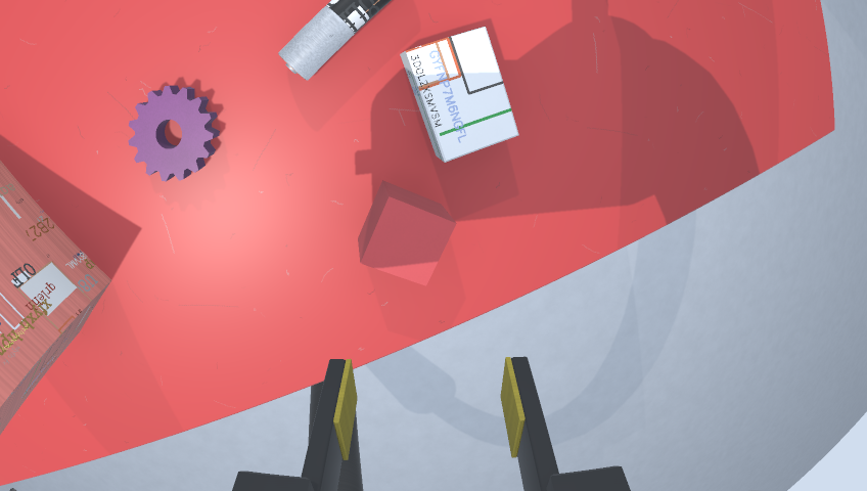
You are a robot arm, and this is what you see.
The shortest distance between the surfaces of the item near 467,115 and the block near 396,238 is 2.1 centimeters.
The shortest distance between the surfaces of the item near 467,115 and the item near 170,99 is 9.0 centimeters.
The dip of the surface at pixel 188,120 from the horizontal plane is 0 degrees.
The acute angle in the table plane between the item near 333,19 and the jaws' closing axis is 43 degrees.
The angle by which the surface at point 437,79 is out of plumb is 90 degrees.
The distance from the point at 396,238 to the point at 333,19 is 9.7 centimeters.
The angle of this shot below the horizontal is 66 degrees.
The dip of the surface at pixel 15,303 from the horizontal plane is 90 degrees.
